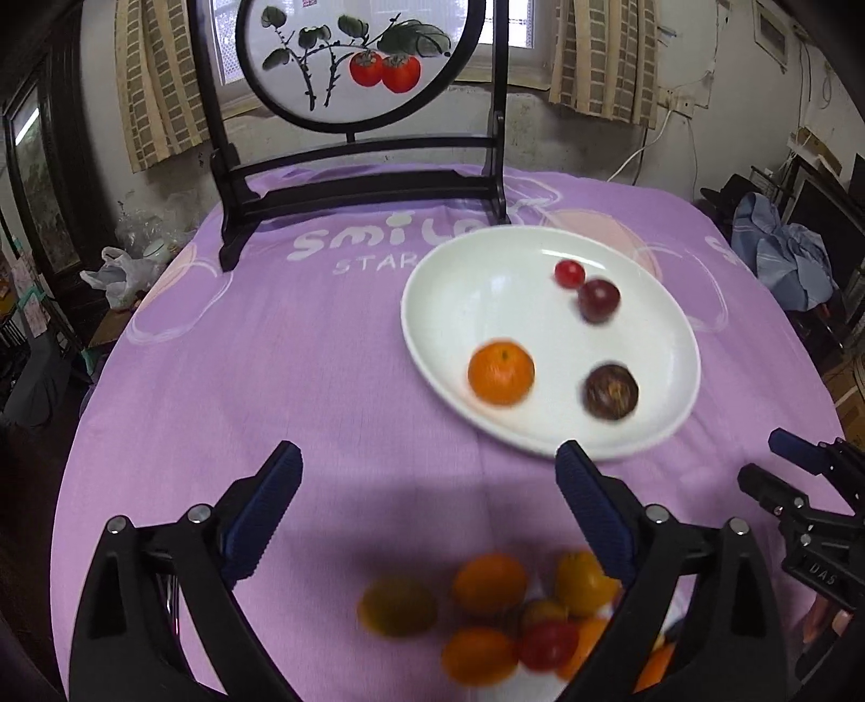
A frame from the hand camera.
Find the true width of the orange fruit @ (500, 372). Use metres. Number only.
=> 0.043
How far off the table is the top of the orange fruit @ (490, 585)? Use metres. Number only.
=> 0.027
